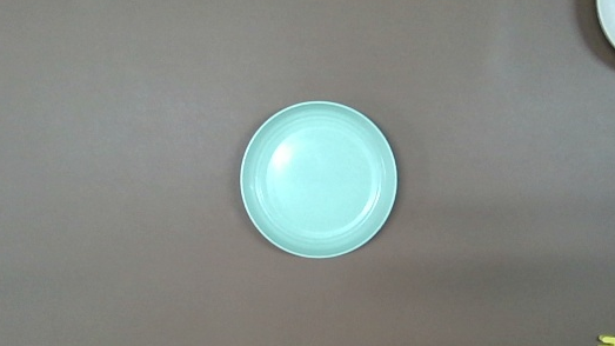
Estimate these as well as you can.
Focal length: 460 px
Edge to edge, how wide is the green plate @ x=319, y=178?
Approximately 202mm.
